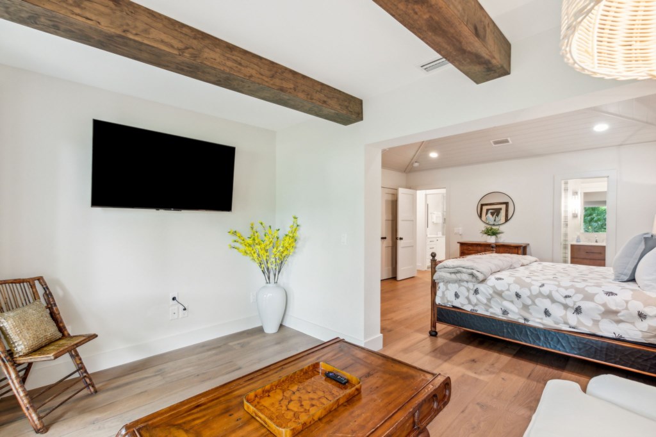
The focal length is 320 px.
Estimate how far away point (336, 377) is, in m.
1.556
